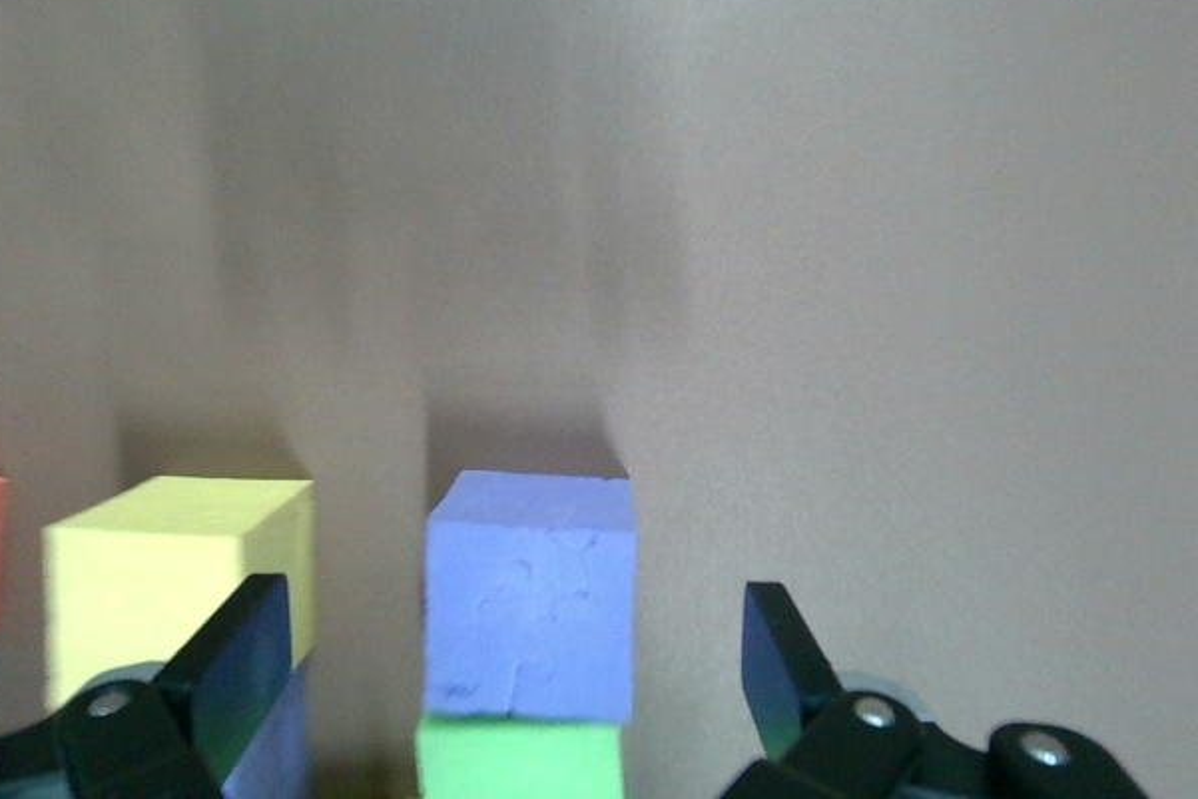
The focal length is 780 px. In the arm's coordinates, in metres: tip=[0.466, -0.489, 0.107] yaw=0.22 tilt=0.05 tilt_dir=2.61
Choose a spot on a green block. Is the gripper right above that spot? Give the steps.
Green block: at (469, 758)
Where the gripper would land: (537, 541)
Gap right in the image ≈ -0.021 m
Gap up in the image ≈ -0.062 m
Image right, in the arm's axes = (cos(yaw), sin(yaw)) = (cos(0.22), sin(0.22)) = (0.976, 0.218)
Image up, in the arm's axes = (-sin(yaw), cos(yaw)) = (-0.218, 0.976)
Move = gap right × image right + gap up × image up = -0.021 × (0.976, 0.218) + (-0.062) × (-0.218, 0.976) = (-0.007, -0.065) m
New position = tip + move = (0.466, -0.489) + (-0.007, -0.065) = (0.459, -0.554) m
Distance to move = √((-0.007)² + (-0.065)²) = 0.065 m
Lined up (within 0.02 m)? 0.065 ≥ 0.02, so no
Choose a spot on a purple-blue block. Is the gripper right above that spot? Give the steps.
Purple-blue block: at (531, 550)
Where the gripper would land: (537, 541)
Gap right in the image ≈ -0.003 m
Gap up in the image ≈ -0.002 m
Image right, in the arm's axes = (cos(yaw), sin(yaw)) = (cos(0.22), sin(0.22)) = (0.976, 0.218)
Image up, in the arm's axes = (-sin(yaw), cos(yaw)) = (-0.218, 0.976)
Move = gap right × image right + gap up × image up = -0.003 × (0.976, 0.218) + (-0.002) × (-0.218, 0.976) = (-0.002, -0.003) m
New position = tip + move = (0.466, -0.489) + (-0.002, -0.003) = (0.464, -0.492) m
Distance to move = √((-0.002)² + (-0.003)²) = 0.004 m
Lined up (within 0.02 m)? 0.004 < 0.02, so yes
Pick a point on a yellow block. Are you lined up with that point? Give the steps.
Yellow block: at (142, 564)
Where the gripper would land: (537, 541)
Gap right in the image ≈ -0.117 m
Gap up in the image ≈ -0.008 m
Image right, in the arm's axes = (cos(yaw), sin(yaw)) = (cos(0.22), sin(0.22)) = (0.976, 0.218)
Image up, in the arm's axes = (-sin(yaw), cos(yaw)) = (-0.218, 0.976)
Move = gap right × image right + gap up × image up = -0.117 × (0.976, 0.218) + (-0.008) × (-0.218, 0.976) = (-0.112, -0.033) m
New position = tip + move = (0.466, -0.489) + (-0.112, -0.033) = (0.354, -0.522) m
Distance to move = √((-0.112)² + (-0.033)²) = 0.117 m
Lined up (within 0.02 m)? 0.117 ≥ 0.02, so no
